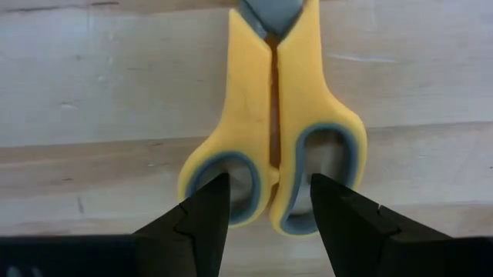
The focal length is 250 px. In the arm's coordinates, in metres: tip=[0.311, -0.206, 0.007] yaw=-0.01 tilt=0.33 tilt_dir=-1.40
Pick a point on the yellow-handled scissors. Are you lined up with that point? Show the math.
Yellow-handled scissors: pixel (251, 115)
Where the gripper would land: (271, 184)
Error right in the image ≈ -0.009 m
Error up in the image ≈ 0.040 m
Image right, in the arm's axes = (cos(yaw), sin(yaw)) = (cos(-0.01), sin(-0.01)) = (1.000, -0.010)
Image up, in the arm's axes = (-sin(yaw), cos(yaw)) = (0.010, 1.000)
Move = error right · image right + error up · image up = -0.009 · (1.000, -0.010) + 0.040 · (0.010, 1.000) = (-0.009, 0.040) m
Target = tip + move = (0.311, -0.206) + (-0.009, 0.040) = (0.302, -0.166) m
Distance to move = √((-0.009)² + 0.040²) = 0.041 m
Lined up (within 0.02 m)? 0.041 ≥ 0.02, so no
